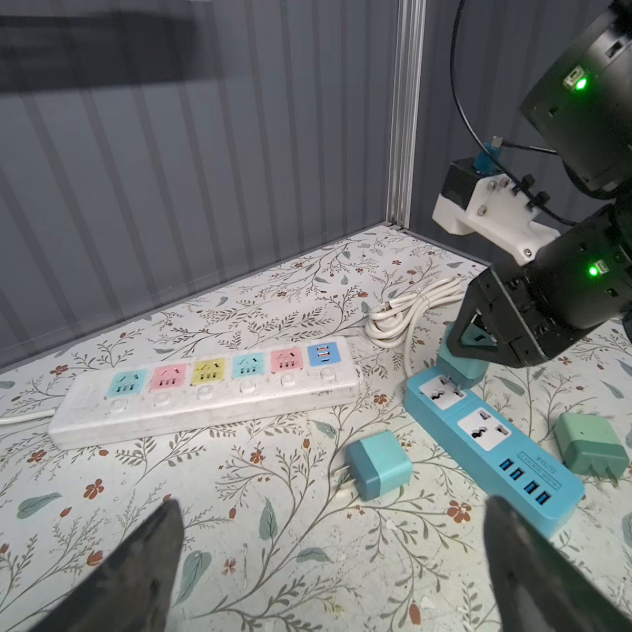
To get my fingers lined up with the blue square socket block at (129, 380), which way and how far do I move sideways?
Something like 21.1 centimeters to the left.

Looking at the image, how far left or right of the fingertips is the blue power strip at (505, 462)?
Close to 14.5 centimeters to the right.

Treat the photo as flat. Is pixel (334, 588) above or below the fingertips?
Pixel (334, 588) appears below the fingertips in the photo.

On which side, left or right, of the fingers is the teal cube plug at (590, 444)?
The teal cube plug at (590, 444)? right.

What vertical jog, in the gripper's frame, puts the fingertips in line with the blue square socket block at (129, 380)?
The gripper should go 13.8 centimeters down.

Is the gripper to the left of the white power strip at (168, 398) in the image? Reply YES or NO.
NO

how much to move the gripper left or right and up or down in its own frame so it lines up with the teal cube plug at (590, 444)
Go 22.1 centimeters to the right and 13.8 centimeters down.

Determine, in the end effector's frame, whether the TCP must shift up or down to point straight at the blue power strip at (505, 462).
Move the gripper down.

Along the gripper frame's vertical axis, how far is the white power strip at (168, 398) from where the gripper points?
Move 13.9 centimeters down.

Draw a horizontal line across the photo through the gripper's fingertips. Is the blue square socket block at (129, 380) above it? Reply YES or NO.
YES.

